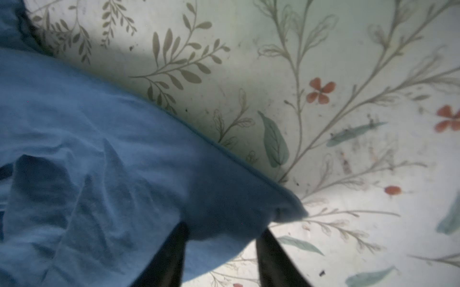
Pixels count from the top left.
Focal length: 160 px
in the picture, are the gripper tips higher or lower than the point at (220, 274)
higher
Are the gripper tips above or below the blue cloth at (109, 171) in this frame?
below
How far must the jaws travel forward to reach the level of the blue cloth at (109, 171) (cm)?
2.9 cm
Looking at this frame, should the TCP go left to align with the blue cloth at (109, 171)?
yes
